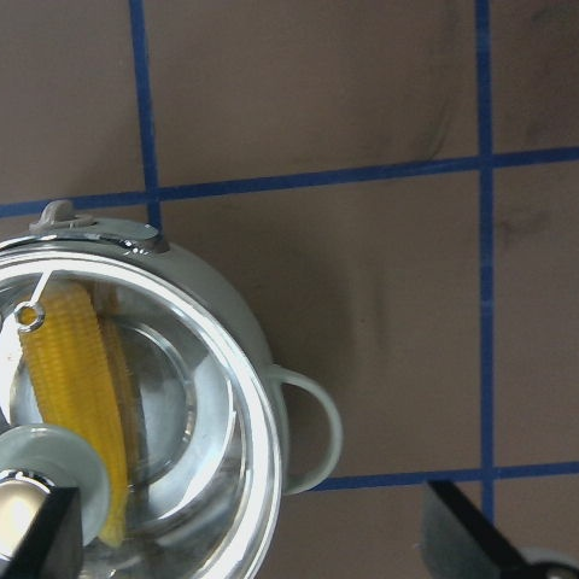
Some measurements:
Tell me which way, left or right, the TCP should go for the corn at <64, 352>.
=> left
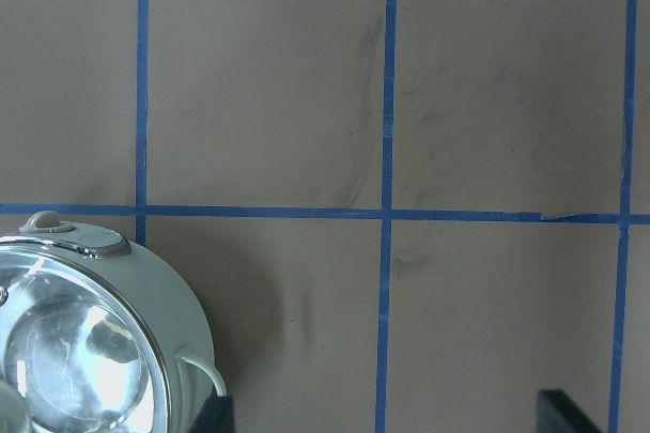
Tell me which way, left or right, the TCP should go for the lid at <77, 354>.
=> left
